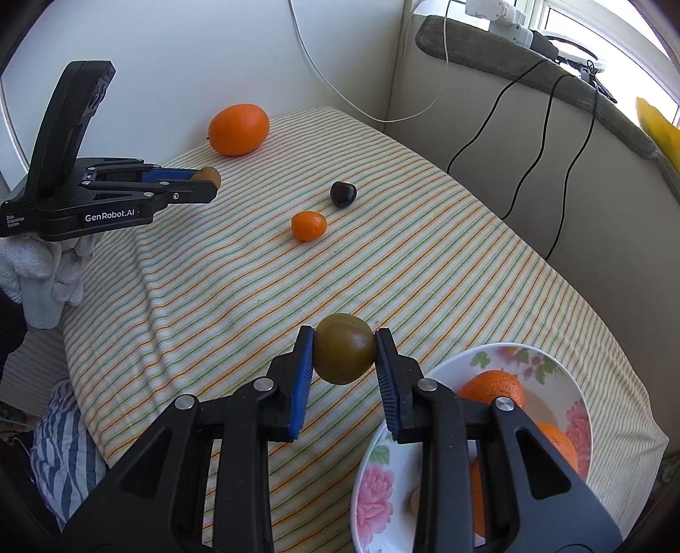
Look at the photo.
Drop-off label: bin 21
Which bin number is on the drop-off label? The drop-off label says bin 21.
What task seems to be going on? Round, fruit-like items are being picked up, perhaps to be put on the plate.
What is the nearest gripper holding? A round greenish-brown item
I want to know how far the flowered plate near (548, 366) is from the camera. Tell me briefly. Somewhere near 12.7 cm.
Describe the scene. A table with a striped cloth stands beside pale walls, with several round, fruit-like items and a floral plate on it. A gripper in the foreground holds a round item, while another gripper, with a gloved hand near it, reaches in from the left. Cables and white plugs are visible near the window.
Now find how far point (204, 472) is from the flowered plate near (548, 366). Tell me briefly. roughly 19.6 cm
